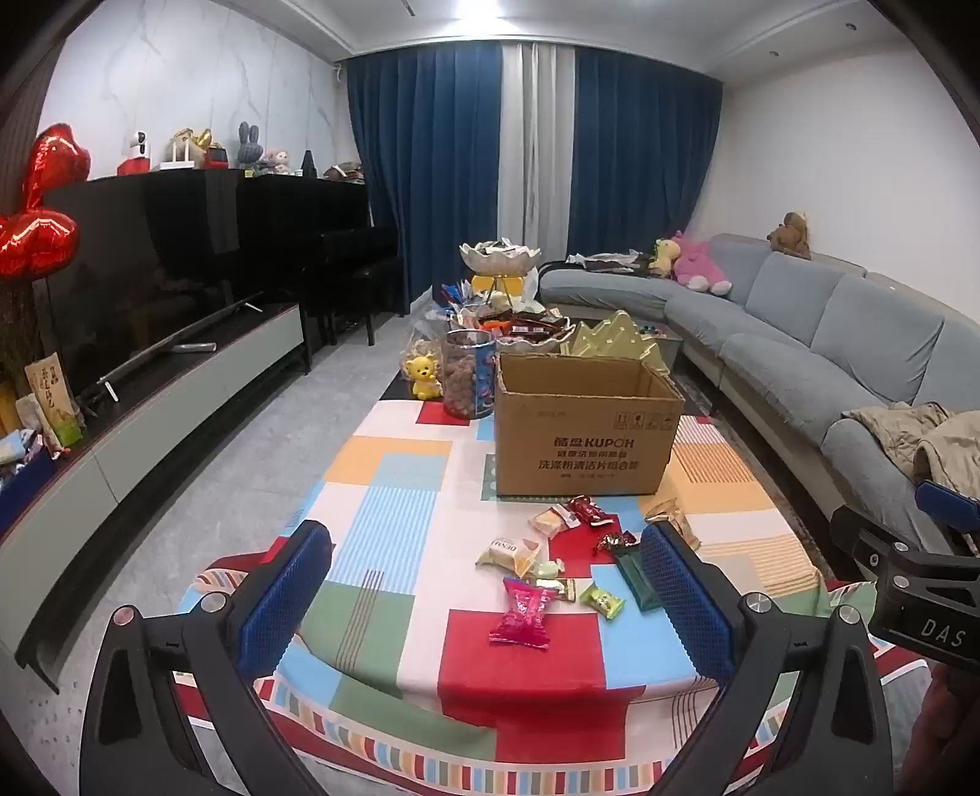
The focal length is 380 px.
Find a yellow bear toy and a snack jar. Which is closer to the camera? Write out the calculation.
Yellow bear toy: at (420, 368), depth: about 72.5 cm
Snack jar: at (467, 352), depth: about 62.1 cm
Depths: 62.1 < 72.5
Closer: snack jar
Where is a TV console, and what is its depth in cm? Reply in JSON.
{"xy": [175, 410], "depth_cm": 94.3}
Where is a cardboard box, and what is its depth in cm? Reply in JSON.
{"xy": [580, 427], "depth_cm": 43.5}
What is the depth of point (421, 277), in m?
2.773
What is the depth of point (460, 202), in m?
2.506
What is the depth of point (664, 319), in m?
2.007
